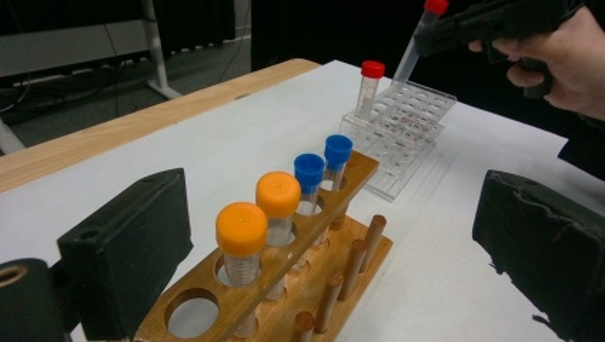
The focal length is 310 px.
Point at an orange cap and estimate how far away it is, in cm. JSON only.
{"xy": [243, 217], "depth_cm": 12.6}
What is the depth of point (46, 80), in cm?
173.7
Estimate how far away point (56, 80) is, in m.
1.757
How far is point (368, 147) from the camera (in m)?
0.329
